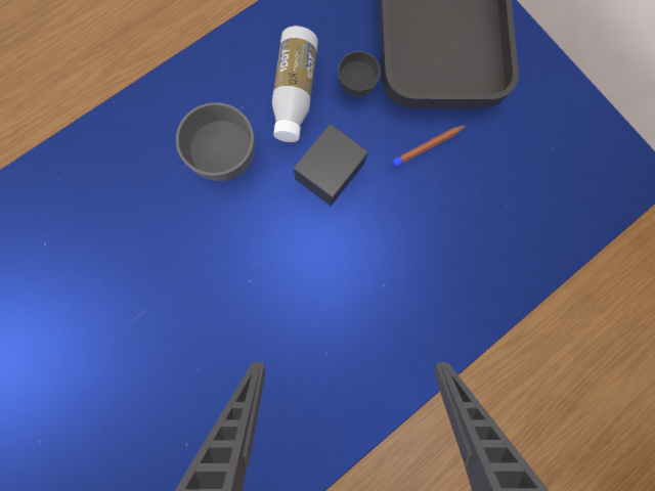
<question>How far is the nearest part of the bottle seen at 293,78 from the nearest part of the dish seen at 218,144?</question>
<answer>0.9 inches</answer>
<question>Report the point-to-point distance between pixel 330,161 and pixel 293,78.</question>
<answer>4.2 inches</answer>
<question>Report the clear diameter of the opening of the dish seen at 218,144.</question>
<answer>3.2 inches</answer>
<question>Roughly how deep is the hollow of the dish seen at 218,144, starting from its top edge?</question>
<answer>1.2 inches</answer>
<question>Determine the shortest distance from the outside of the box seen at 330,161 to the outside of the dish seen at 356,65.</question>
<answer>2.4 inches</answer>
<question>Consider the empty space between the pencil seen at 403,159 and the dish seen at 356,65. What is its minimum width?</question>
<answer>3.5 inches</answer>
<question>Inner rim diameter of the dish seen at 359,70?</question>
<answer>2.0 inches</answer>
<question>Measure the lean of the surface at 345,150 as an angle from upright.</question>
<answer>90 degrees</answer>
